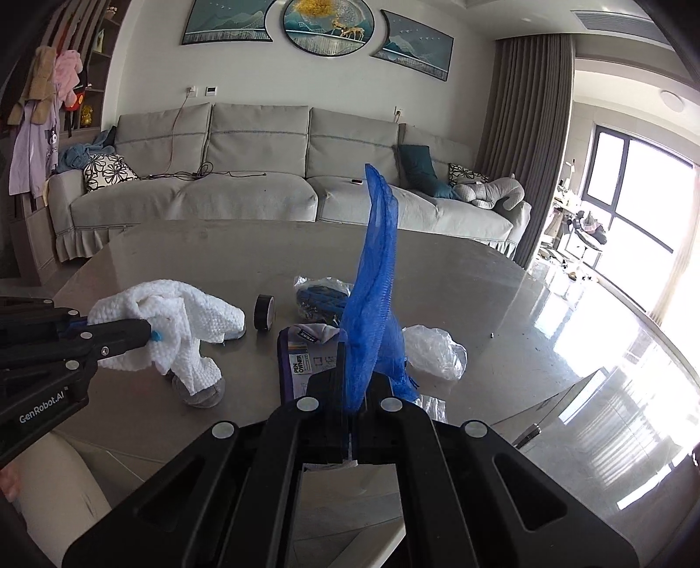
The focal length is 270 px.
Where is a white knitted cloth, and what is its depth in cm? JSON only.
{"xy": [175, 323], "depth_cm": 13.2}
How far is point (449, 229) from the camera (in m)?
1.613
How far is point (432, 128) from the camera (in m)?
2.126
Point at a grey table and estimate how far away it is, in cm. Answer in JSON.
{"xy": [503, 306], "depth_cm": 52.6}
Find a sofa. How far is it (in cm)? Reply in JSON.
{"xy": [263, 192], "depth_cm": 123.6}
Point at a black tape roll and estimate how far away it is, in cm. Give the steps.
Position in the image: (265, 311)
Endpoints: (261, 333), (266, 295)
Size in the image = √((266 - 261)² + (333 - 295)²) = 38 px
Real size ≈ 5.0 cm
Depth = focal length · real size / size in the image = 270 · 5.0 / 38 = 35.5 cm
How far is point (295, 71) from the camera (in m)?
1.584
